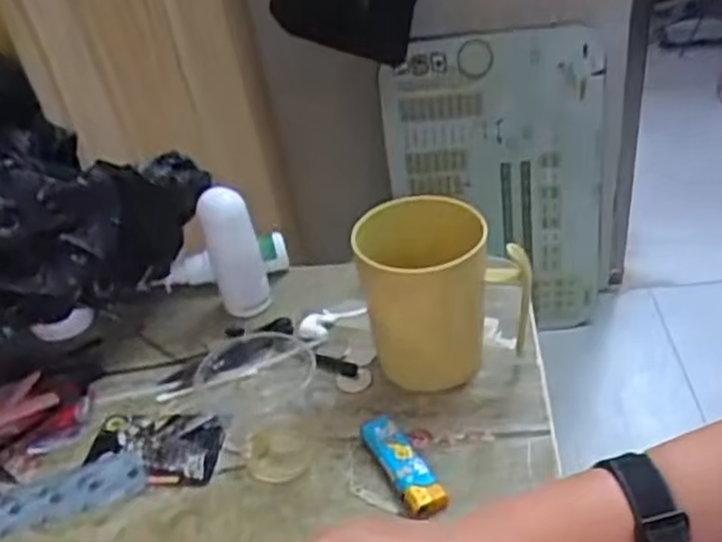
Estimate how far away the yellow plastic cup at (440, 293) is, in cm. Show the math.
Opposite edges: (438, 195), (438, 392)
True size ≈ 13.1 cm
Size in pixels = 392 - 195 = 197 px
Focal length ≈ 770 px
Distance from the camera = focal length × true size / size in pixels = 770 × 13.1 / 197 = 51.2 cm
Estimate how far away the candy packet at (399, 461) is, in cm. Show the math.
Opposite edges: (373, 417), (434, 514)
True size ≈ 7.0 cm
Size in pixels = √((434 - 373)² + (514 - 417)²) = 115 px
Distance from the camera = focal length × true size / size in pixels = 770 × 7.0 / 115 = 46.9 cm
